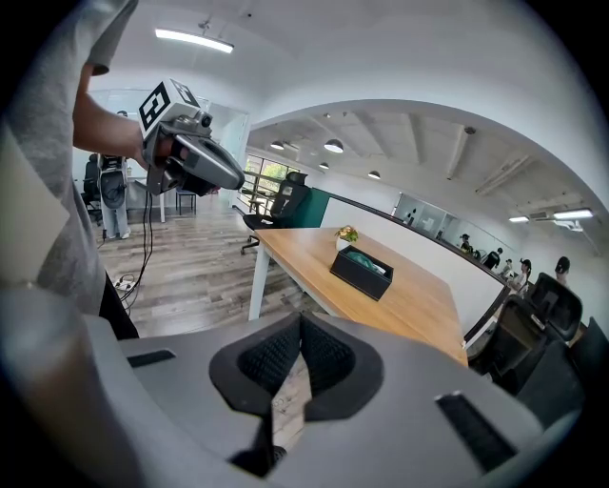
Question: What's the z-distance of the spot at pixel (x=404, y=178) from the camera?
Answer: 4.99 metres.

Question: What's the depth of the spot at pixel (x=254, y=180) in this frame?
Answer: 3.08 metres.

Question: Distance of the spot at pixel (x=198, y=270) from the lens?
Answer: 1.30 metres.

